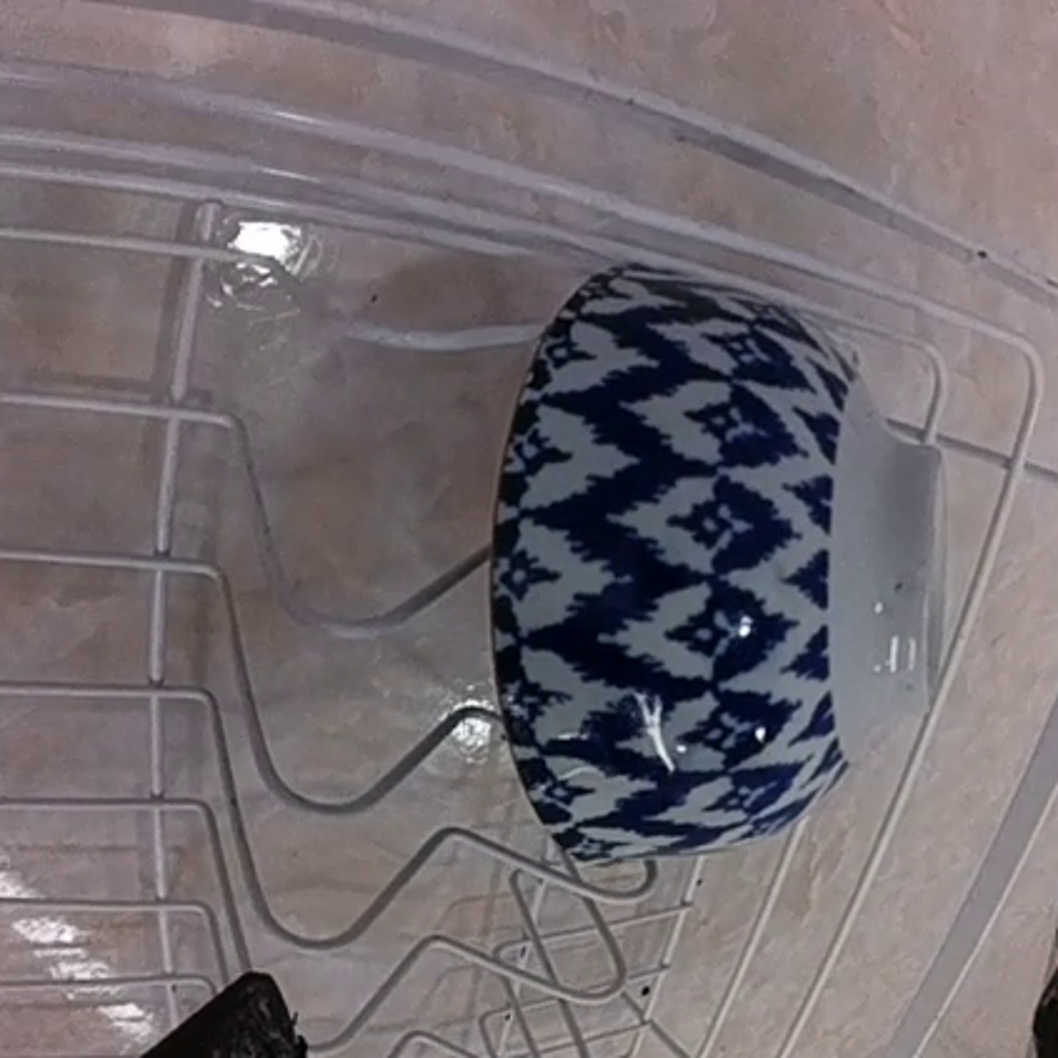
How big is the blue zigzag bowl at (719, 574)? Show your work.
Real size ~ 9.3 cm
Opposite edges: (717, 286), (717, 846)
Apparent size = 846 - 286 = 560 px
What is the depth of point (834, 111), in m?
0.230
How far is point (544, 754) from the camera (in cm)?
12.8
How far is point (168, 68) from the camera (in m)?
0.142
